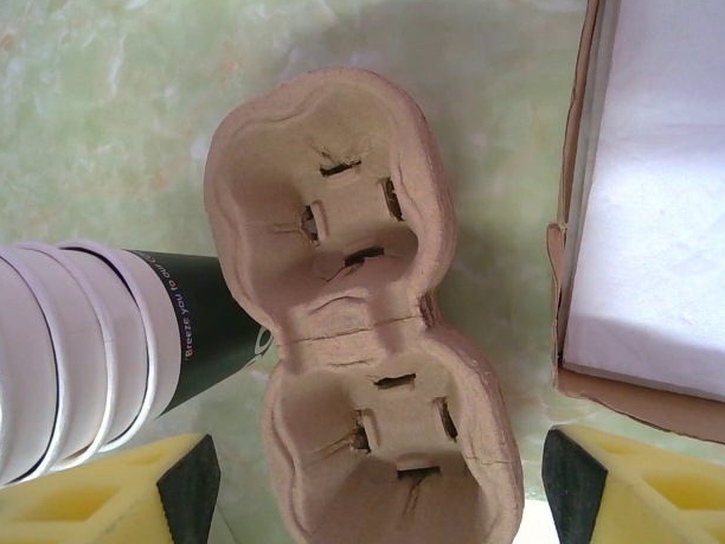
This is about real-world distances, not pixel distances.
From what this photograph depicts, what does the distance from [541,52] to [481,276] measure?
10.9 centimetres

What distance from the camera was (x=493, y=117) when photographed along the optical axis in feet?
0.732

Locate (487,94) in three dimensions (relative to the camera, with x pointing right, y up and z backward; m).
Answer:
(0.061, 0.087, -0.224)

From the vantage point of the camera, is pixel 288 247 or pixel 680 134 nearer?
pixel 680 134

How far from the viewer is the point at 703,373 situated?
172 millimetres

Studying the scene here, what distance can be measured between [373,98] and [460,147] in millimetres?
66

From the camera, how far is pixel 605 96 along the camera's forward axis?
180 mm

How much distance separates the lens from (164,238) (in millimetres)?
317

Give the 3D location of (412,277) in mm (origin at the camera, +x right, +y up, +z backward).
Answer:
(20, -2, -180)

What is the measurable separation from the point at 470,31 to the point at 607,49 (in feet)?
0.231

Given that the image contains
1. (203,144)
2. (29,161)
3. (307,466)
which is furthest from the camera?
(29,161)

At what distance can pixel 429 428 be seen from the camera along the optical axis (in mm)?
221

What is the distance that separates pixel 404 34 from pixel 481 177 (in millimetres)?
86

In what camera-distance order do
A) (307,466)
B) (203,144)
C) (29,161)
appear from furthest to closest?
1. (29,161)
2. (203,144)
3. (307,466)

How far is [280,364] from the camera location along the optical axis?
0.205 m

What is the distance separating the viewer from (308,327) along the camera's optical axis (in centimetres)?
19.8

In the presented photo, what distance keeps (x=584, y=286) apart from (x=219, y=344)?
16.3cm

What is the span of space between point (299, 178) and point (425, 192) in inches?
3.42

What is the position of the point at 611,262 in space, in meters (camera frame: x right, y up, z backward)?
(0.100, 0.004, -0.182)

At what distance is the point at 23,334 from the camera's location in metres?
0.136

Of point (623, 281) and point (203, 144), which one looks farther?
point (203, 144)

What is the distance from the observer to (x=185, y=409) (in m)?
0.318

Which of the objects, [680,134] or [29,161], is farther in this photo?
[29,161]
